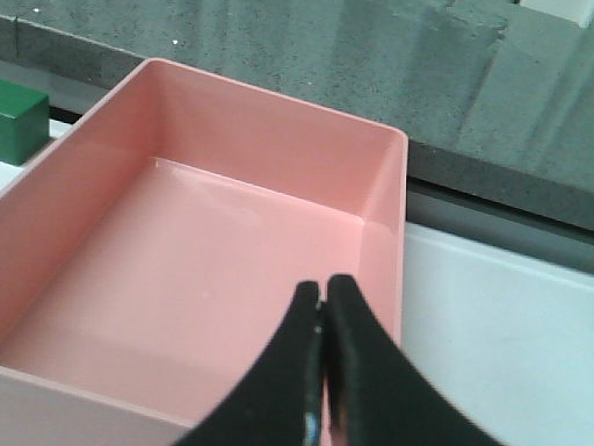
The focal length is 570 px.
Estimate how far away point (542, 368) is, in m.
0.462
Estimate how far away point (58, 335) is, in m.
0.370
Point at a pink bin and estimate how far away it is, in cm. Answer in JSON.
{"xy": [124, 280], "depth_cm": 42.0}
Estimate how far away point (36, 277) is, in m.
0.383
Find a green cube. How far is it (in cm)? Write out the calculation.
Location: (6, 114)
Edges: (4, 80), (4, 162)
Size in pixels = 162 − 80 = 82 px
Real size ≈ 7.3 cm
Depth = focal length × real size / size in pixels = 570 × 7.3 / 82 = 50.7 cm
